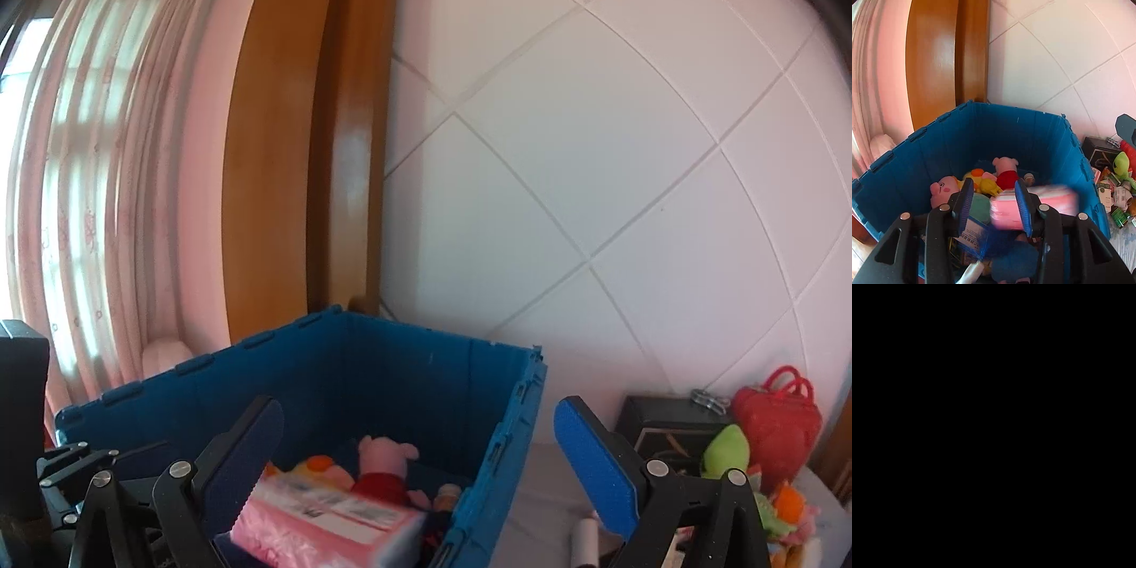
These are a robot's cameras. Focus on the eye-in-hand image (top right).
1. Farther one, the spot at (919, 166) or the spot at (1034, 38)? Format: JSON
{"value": "spot at (1034, 38)"}
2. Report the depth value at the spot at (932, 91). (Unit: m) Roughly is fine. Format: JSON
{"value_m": 0.54}
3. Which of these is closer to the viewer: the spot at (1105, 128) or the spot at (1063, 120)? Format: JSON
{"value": "spot at (1063, 120)"}
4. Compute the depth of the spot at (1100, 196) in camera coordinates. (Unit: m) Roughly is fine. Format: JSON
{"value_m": 0.41}
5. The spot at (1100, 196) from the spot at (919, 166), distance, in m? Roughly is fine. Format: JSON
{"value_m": 0.68}
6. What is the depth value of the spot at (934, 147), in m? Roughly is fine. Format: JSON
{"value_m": 0.35}
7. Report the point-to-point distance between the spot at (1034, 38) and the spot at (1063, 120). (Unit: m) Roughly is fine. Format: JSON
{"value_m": 0.41}
